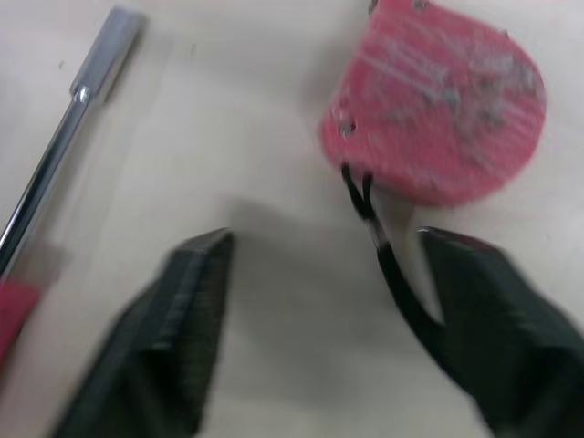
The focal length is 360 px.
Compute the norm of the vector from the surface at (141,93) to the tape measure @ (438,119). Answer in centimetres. 9.4 centimetres
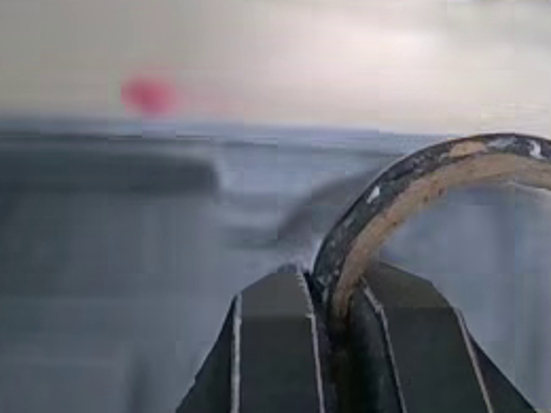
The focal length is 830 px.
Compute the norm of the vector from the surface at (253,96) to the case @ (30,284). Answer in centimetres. 5.8 centimetres
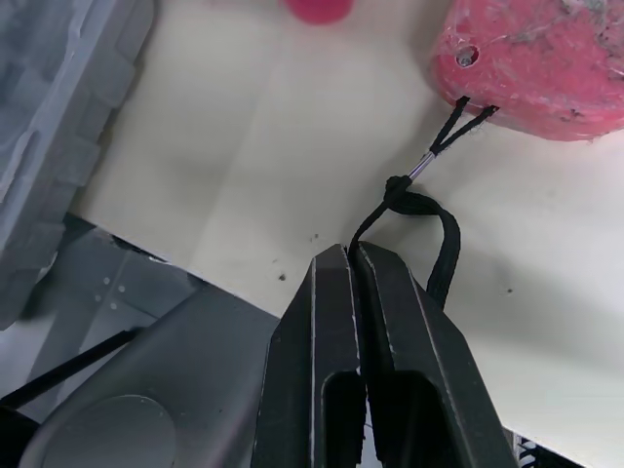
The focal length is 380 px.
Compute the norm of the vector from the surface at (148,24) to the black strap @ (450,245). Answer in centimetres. 10.9 centimetres
